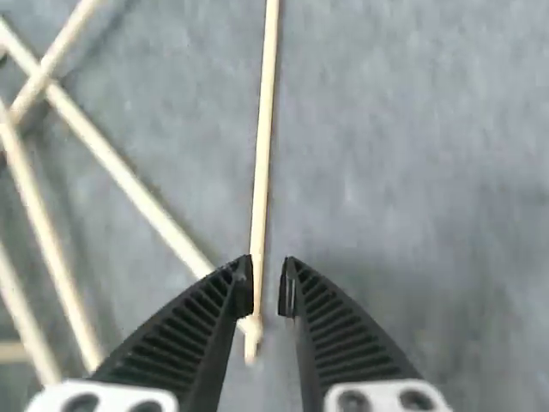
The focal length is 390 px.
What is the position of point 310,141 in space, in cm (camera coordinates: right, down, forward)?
(1.8, -2.8, 17.6)

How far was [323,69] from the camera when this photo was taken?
181 mm

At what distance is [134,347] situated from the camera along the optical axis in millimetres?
89

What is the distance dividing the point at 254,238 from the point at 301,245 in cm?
2.1

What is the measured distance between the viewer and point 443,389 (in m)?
0.160

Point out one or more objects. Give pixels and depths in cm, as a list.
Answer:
- pale wooden chopstick (264, 129): 17.4 cm

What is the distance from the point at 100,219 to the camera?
16.9 cm

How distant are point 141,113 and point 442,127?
0.137 metres

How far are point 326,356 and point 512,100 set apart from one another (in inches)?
6.16

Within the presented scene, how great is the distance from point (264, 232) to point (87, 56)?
4.58 inches

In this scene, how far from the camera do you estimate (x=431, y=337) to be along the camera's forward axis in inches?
6.47

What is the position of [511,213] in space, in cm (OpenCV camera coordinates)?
(10.6, 0.5, 17.2)

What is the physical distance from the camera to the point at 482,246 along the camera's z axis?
6.73 inches

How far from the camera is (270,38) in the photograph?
180 millimetres

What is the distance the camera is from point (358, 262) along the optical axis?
6.63 inches
